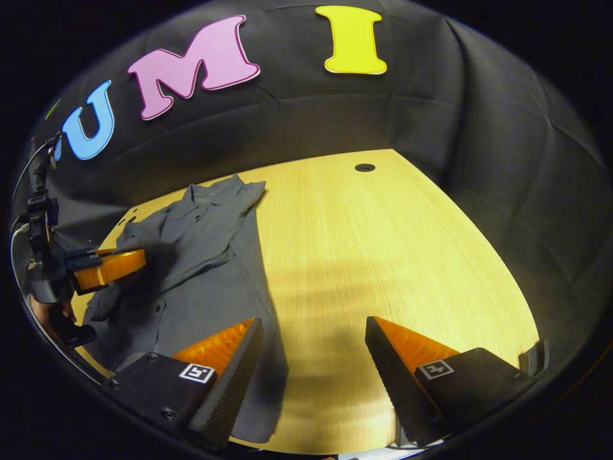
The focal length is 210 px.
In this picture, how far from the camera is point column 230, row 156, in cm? 56.0 cm.
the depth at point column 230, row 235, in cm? 35.0 cm.
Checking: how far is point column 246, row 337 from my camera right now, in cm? 10.9 cm.
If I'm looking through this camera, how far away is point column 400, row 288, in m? 0.221 m.
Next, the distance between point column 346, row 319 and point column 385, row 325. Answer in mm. 99 mm.
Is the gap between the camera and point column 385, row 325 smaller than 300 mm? Yes.
